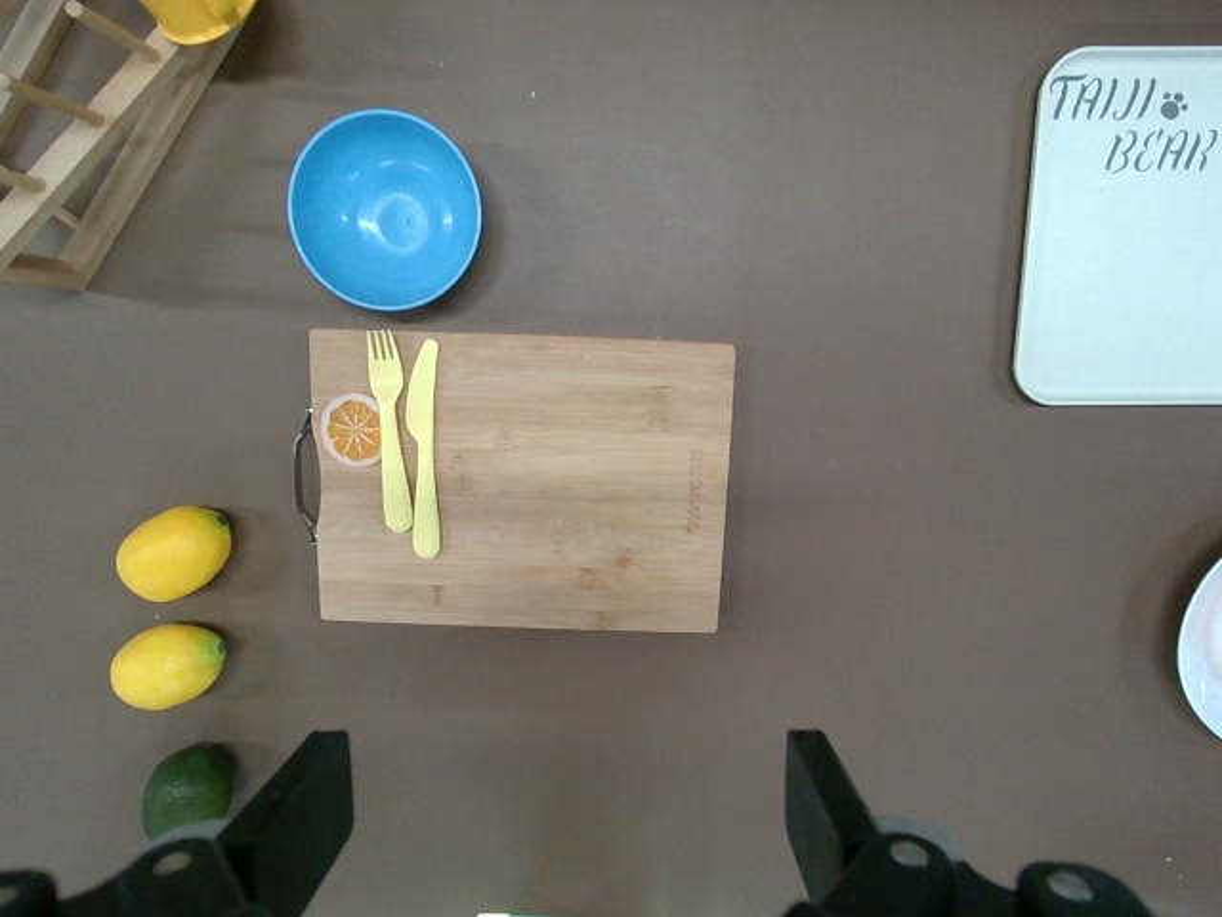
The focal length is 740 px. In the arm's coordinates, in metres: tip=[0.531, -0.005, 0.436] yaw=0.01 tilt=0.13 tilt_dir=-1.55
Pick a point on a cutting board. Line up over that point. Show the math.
Cutting board: pixel (583, 447)
Spot straight below the gripper: (603, 427)
Gap right in the picture ~ -0.016 m
Gap up in the picture ~ -0.016 m
Picture right, in the arm's axes = (cos(yaw), sin(yaw)) = (cos(0.01), sin(0.01)) = (1.000, 0.010)
Picture up, in the arm's axes = (-sin(yaw), cos(yaw)) = (-0.010, 1.000)
Move = gap right * picture right + gap up * picture up = -0.016 * (1.000, 0.010) + (-0.016) * (-0.010, 1.000) = (-0.016, -0.016) m
Target = tip + move = (0.531, -0.005) + (-0.016, -0.016) = (0.515, -0.021) m
Distance to move = sqrt((-0.016)**2 + (-0.016)**2) = 0.023 m
Lined up already (within 0.02 m)? 0.023 >= 0.02, so no
